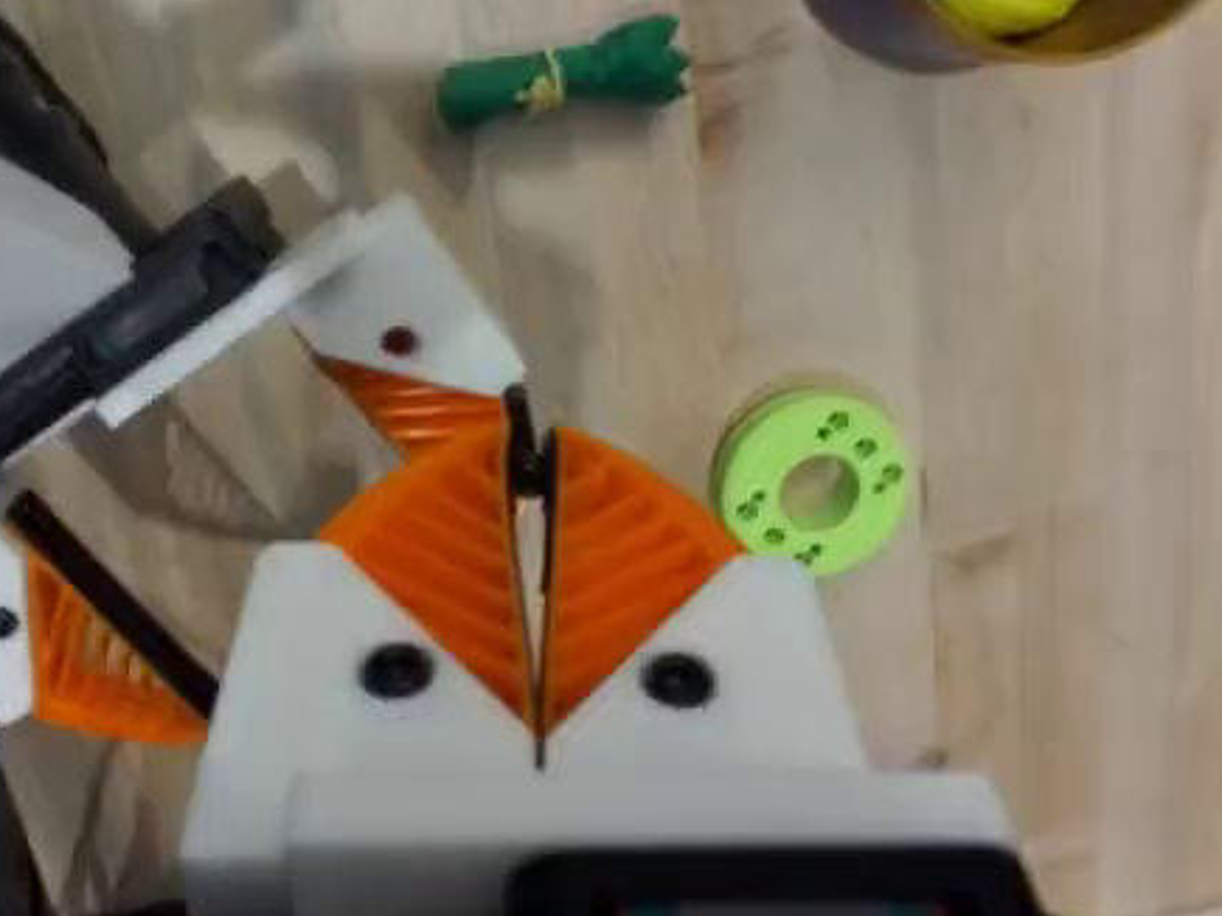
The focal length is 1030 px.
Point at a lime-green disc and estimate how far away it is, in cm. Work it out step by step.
Pixel: (821, 431)
Endpoints: (723, 443), (902, 508)
Apparent span = √((902 − 723)² + (508 − 443)²) = 190 px
True span ≈ 9.0 cm
Distance = focal length × true span ÷ apparent span = 1030 × 9.0 ÷ 190 = 48.8 cm
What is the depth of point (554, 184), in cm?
43.0
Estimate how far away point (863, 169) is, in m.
0.45
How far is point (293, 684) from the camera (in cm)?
13.6
